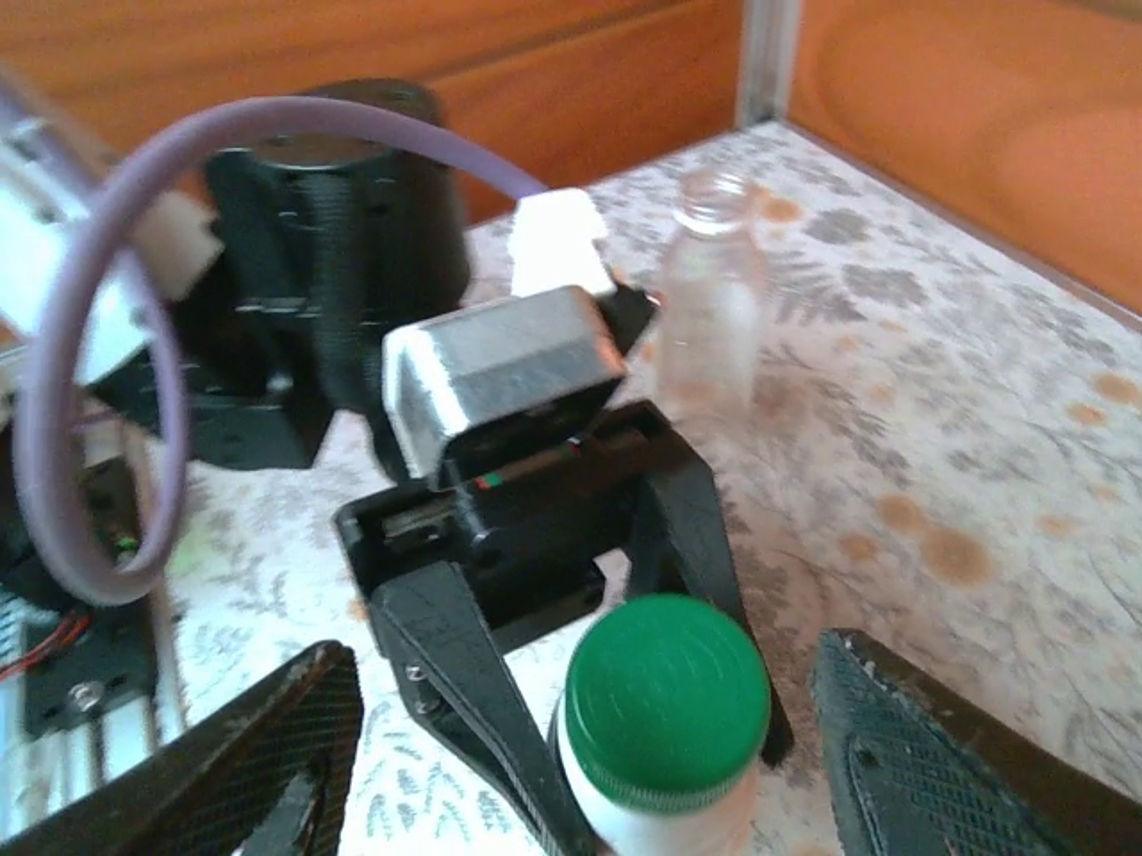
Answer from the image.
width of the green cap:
3.8 centimeters
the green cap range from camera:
13.2 centimeters
